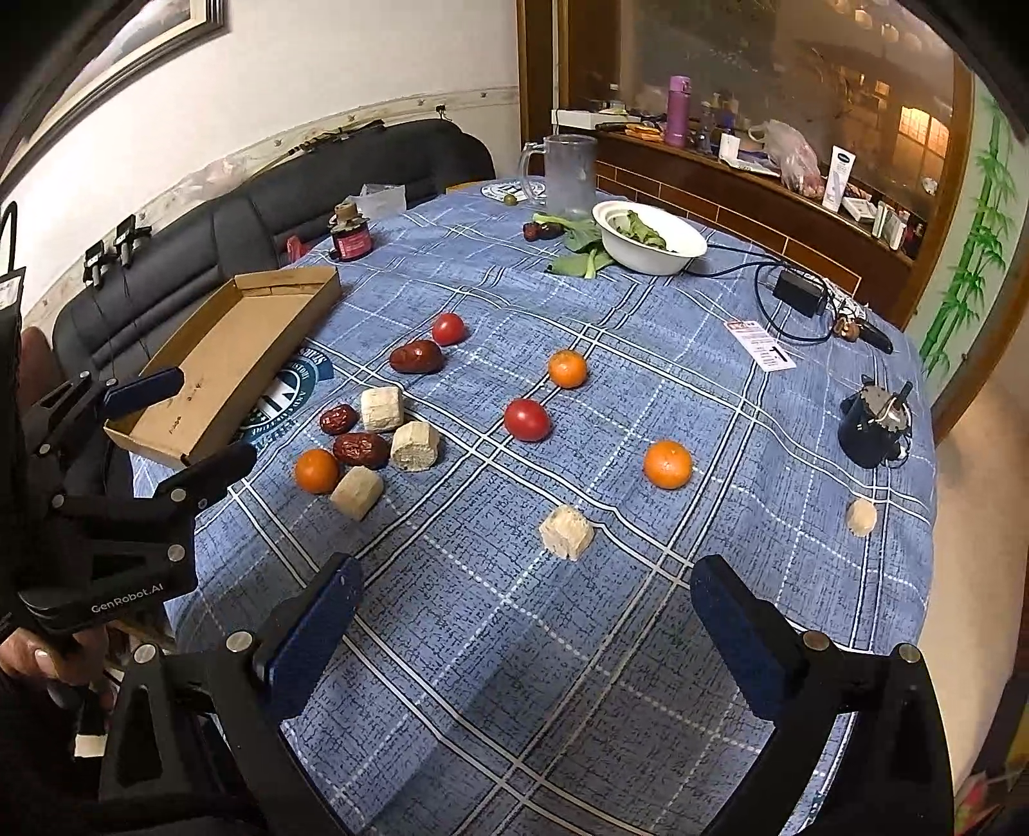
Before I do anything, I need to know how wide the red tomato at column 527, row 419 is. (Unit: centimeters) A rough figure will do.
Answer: About 3 centimeters
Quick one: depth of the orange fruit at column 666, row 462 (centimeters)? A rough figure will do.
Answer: About 25 centimeters
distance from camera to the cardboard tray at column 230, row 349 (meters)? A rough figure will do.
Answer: About 0.38 meters
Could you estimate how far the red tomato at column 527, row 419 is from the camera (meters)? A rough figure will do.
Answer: About 0.28 meters
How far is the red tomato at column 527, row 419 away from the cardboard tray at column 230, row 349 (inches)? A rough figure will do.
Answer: About 15 inches
